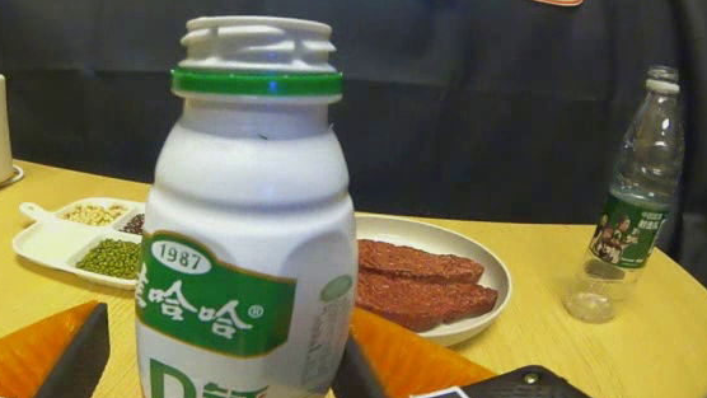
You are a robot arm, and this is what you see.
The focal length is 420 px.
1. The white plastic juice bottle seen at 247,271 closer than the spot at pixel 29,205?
yes
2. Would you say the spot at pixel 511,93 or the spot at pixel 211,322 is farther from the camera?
The spot at pixel 511,93 lies farther out.
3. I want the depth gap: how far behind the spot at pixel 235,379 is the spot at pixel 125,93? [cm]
Around 50.8 centimeters, I think.
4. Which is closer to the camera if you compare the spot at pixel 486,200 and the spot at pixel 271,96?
It looks like the spot at pixel 271,96 is nearer.
